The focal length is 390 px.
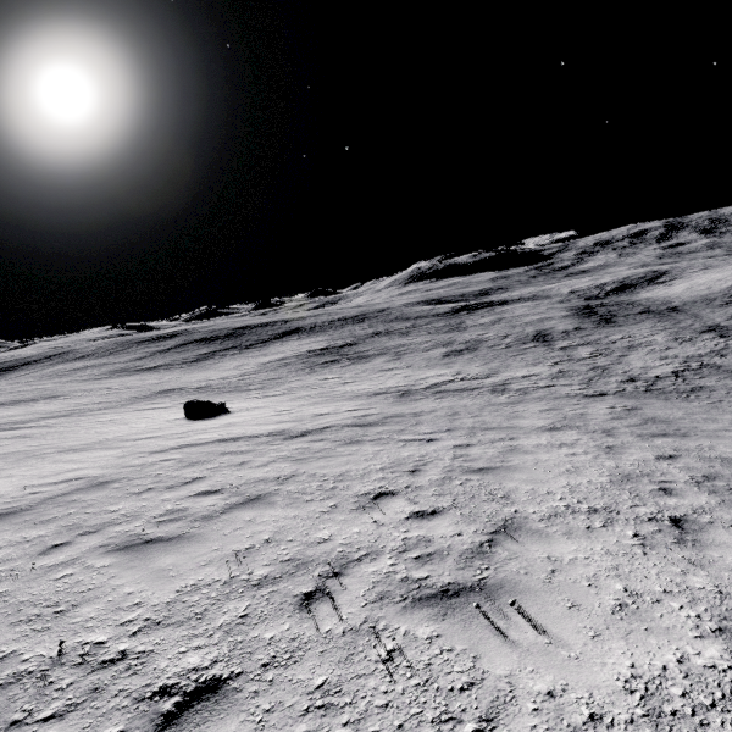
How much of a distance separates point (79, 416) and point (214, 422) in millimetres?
10756

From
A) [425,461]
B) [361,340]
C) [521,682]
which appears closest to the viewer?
[521,682]

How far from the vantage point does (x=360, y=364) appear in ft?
113

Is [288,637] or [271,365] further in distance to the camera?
[271,365]

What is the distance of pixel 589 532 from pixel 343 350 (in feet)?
129

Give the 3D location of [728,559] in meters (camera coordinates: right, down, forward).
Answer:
(3.94, 2.11, 4.36)

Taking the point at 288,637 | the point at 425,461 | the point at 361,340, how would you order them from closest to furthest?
the point at 288,637
the point at 425,461
the point at 361,340

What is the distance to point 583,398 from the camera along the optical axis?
632 inches

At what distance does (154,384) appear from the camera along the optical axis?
37.0 metres

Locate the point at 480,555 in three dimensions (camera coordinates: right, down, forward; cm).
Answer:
(133, 222, 461)

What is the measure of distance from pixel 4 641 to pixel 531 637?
4.75 metres

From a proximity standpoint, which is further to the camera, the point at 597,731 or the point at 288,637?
the point at 288,637

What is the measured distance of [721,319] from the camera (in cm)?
3333

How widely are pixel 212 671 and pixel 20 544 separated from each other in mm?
4611

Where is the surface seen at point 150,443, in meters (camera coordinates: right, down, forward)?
(-6.95, 2.51, 12.41)

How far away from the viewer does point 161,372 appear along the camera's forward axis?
149ft

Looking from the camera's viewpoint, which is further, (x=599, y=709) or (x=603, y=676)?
(x=603, y=676)

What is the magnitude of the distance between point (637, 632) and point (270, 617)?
317cm

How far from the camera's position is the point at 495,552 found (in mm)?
4675

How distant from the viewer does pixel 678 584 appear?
3879 mm

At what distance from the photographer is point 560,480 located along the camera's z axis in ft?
23.0

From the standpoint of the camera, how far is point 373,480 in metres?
7.50

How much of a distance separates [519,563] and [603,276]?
284ft
